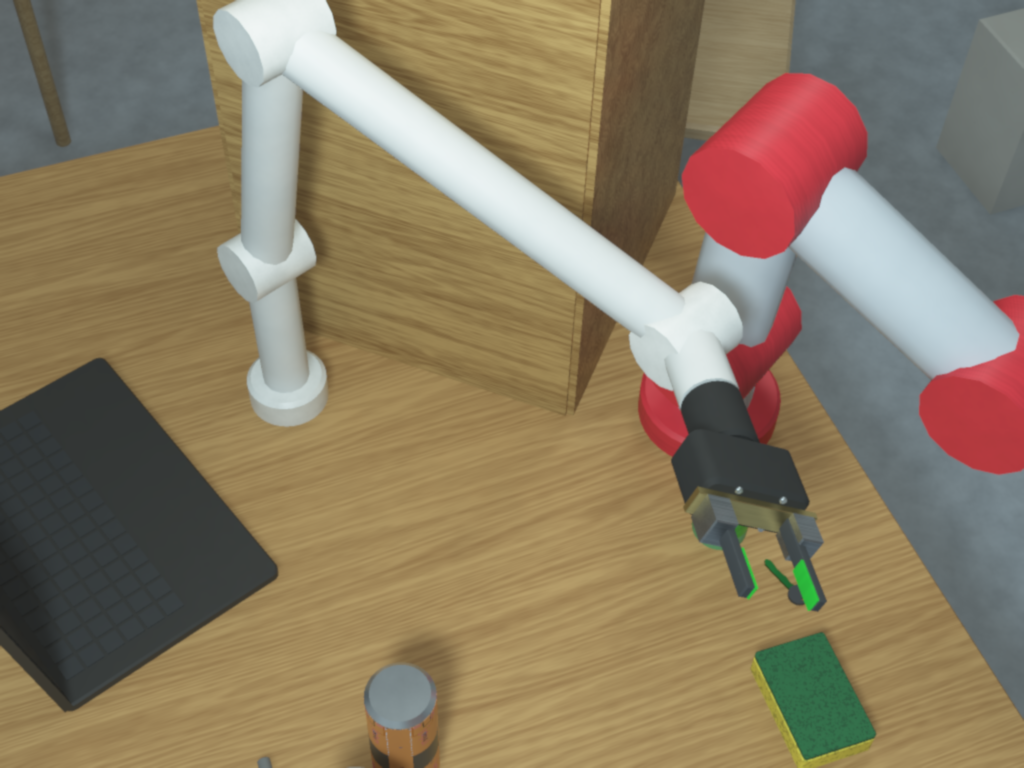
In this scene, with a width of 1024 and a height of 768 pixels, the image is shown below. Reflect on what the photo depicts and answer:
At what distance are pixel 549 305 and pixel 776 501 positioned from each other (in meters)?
0.386

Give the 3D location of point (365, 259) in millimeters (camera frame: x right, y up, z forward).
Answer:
(-132, 112, 1321)

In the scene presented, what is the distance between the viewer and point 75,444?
1.339 m

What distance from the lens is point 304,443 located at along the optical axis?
1.360 m

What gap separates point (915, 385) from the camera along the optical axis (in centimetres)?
239.9

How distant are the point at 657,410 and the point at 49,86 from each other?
5.453 feet

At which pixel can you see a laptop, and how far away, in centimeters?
[108,538], 127.8 centimeters

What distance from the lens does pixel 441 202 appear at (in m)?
1.225

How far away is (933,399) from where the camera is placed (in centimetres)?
116.8

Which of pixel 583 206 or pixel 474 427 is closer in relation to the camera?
pixel 583 206

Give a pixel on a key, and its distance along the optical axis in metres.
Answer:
(786, 583), 1.275 metres

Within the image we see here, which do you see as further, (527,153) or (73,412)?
(73,412)

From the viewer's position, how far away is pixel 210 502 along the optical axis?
4.277 feet

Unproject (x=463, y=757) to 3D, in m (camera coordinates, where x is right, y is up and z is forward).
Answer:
(-0.039, -0.300, 1.174)

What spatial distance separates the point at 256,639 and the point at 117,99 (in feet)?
5.929

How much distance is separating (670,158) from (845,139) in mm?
376

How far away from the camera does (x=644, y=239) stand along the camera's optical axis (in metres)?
1.465

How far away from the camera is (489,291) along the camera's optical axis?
128.9 centimetres

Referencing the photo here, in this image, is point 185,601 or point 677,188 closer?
point 185,601
